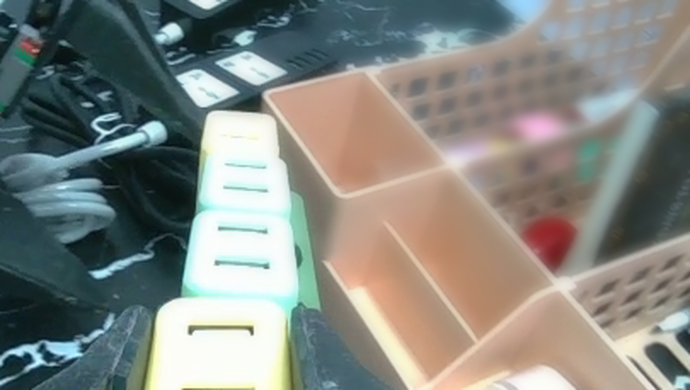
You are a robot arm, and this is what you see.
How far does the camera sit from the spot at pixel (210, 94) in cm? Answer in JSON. {"estimate_cm": 50.2}
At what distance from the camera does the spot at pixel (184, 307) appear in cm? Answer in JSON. {"estimate_cm": 13.1}
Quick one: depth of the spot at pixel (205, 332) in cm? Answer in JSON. {"estimate_cm": 12.6}
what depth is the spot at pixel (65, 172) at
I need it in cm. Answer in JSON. {"estimate_cm": 40.3}
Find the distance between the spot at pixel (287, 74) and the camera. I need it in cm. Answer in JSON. {"estimate_cm": 53.6}
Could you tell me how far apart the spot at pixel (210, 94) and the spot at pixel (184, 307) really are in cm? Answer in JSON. {"estimate_cm": 38.7}
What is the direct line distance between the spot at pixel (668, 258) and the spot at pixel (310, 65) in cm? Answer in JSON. {"estimate_cm": 29.6}
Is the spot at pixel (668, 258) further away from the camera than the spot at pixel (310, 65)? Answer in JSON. {"estimate": false}
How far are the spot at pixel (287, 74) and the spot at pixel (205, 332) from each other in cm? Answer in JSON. {"estimate_cm": 42.5}
